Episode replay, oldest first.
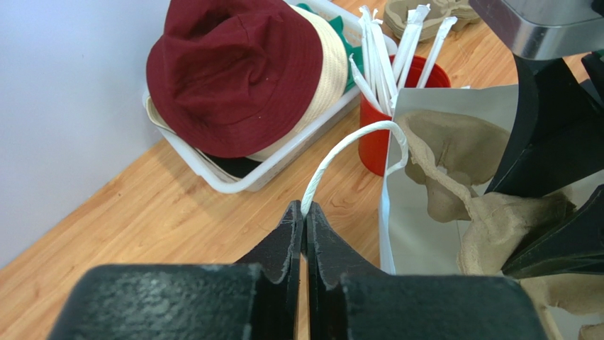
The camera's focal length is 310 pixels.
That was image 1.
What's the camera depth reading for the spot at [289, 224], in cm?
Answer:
approximately 11 centimetres
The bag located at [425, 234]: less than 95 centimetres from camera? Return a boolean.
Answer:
true
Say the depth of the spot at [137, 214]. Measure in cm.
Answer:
approximately 51 centimetres
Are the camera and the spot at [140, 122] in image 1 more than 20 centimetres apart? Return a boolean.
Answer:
true
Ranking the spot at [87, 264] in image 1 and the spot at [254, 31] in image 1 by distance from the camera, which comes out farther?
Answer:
the spot at [87, 264] in image 1
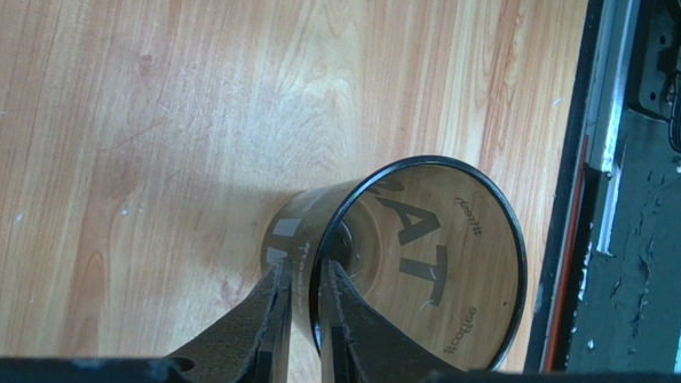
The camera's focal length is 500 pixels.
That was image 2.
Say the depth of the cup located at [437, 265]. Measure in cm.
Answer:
approximately 21 centimetres
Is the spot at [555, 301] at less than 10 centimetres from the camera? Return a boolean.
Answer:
false
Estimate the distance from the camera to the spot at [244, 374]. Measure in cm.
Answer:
approximately 6 centimetres
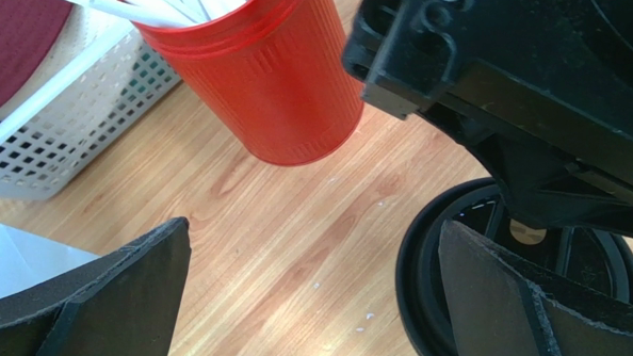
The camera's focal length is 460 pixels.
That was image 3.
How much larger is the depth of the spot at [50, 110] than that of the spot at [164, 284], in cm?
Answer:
approximately 19 centimetres
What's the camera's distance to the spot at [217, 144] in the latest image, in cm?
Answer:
approximately 37 centimetres
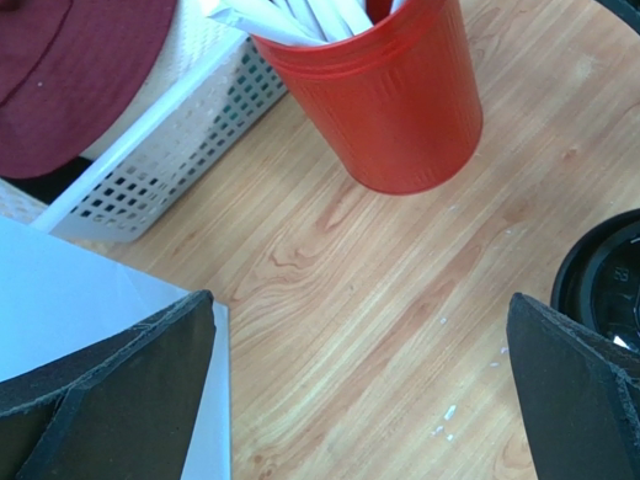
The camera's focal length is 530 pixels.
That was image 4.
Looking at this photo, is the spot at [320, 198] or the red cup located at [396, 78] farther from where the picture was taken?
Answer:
the spot at [320, 198]
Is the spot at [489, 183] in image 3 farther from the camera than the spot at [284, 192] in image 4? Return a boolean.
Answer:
false
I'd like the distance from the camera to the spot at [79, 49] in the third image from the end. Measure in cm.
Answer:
approximately 20 centimetres
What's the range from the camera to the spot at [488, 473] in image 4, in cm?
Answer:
approximately 28 centimetres
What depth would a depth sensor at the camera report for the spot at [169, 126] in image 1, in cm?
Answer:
approximately 42 centimetres
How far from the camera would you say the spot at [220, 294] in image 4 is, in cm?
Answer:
approximately 39 centimetres
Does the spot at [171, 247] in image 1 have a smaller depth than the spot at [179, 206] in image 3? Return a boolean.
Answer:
false
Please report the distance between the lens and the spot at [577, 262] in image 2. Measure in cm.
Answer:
approximately 35 centimetres
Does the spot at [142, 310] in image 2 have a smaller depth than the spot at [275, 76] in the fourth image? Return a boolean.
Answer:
true
